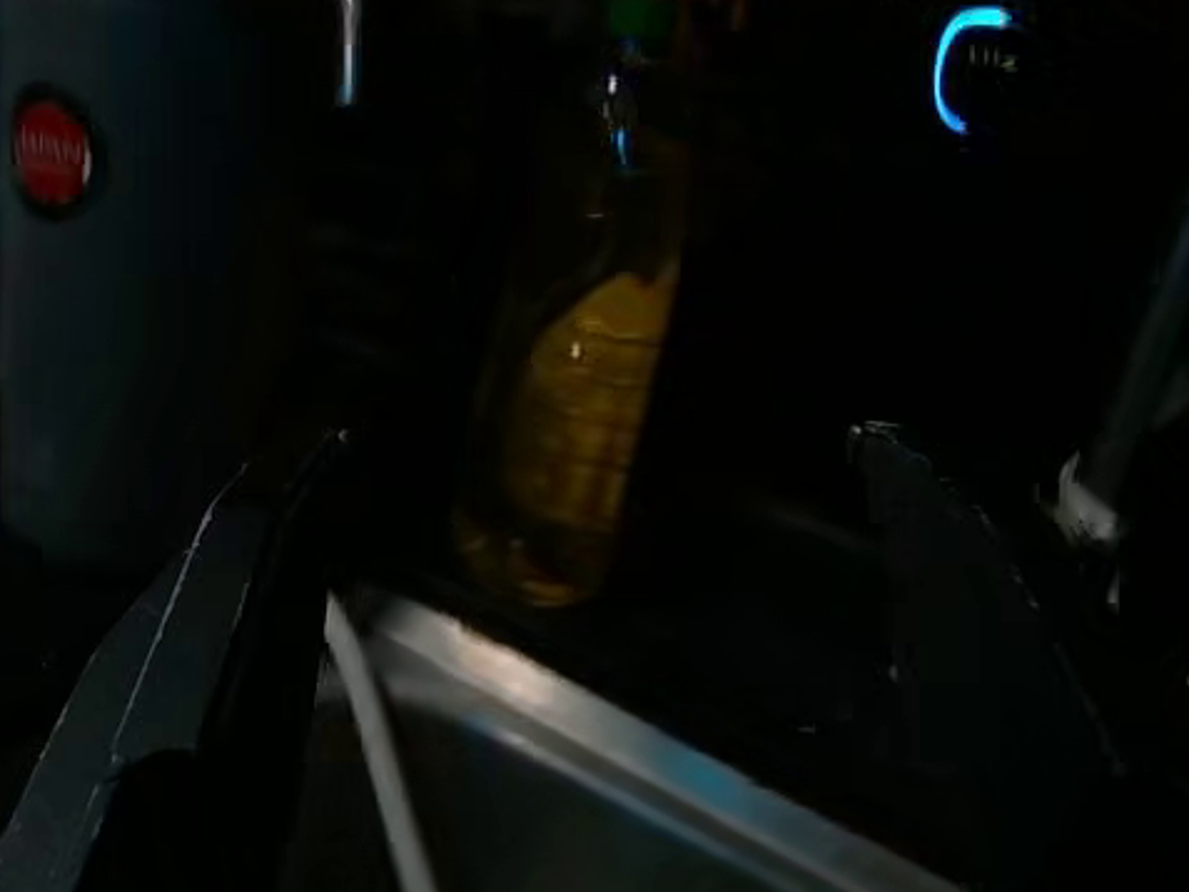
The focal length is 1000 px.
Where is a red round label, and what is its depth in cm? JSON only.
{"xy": [53, 155], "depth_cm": 35.4}
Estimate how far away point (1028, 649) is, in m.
0.075
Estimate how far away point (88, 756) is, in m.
0.065
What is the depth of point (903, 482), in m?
0.098
